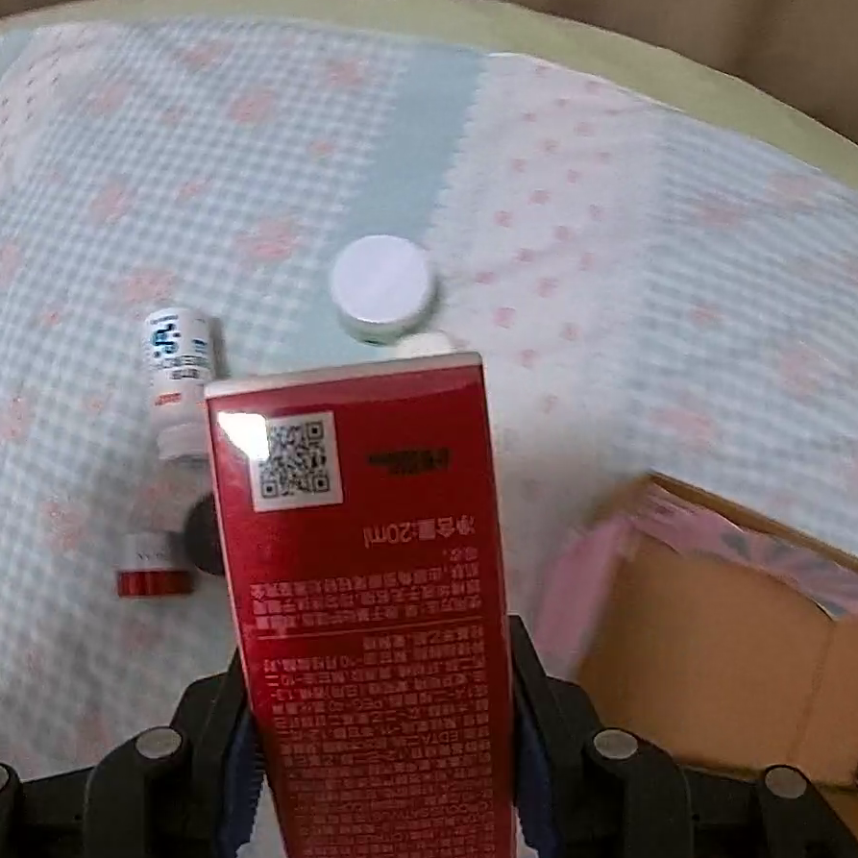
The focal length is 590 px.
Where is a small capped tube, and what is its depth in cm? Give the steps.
Position in the image: (154, 565)
Edges: (155, 532), (155, 597)
Size in pixels = 597 - 532 = 65 px
Physical size ≈ 4.0 cm
Depth = focal length * physical size / size in pixels = 590 * 4.0 / 65 = 36.3 cm
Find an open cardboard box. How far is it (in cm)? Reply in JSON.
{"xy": [755, 644], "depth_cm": 33.1}
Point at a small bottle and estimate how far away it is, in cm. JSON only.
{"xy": [179, 374], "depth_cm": 35.9}
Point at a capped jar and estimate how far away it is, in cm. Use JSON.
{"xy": [386, 287], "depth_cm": 36.3}
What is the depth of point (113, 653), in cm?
36.6
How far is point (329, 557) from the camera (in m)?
0.082
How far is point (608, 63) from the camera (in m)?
0.432
